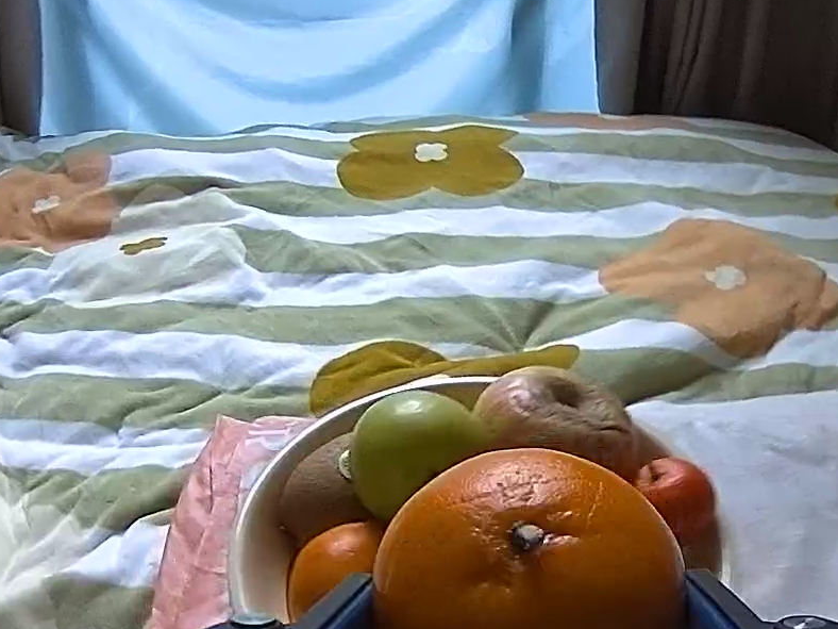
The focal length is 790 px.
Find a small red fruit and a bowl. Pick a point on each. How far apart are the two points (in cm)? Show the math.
Small red fruit: at (673, 483), depth ~ 31.1 cm
Bowl: at (260, 555), depth ~ 30.0 cm
Difference across the image ~ 16.7 cm
Depth difference = 31.1 - 30.0 = 1.1 cm
Straight-line distance = sqrt(difference across the image**2 + depth difference**2) = sqrt(16.7**2 + 1.1**2) = 16.7 cm
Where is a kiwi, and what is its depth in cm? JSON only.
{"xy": [319, 497], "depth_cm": 31.2}
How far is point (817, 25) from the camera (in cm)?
139.1
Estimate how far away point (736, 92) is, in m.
1.48
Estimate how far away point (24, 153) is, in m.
1.10
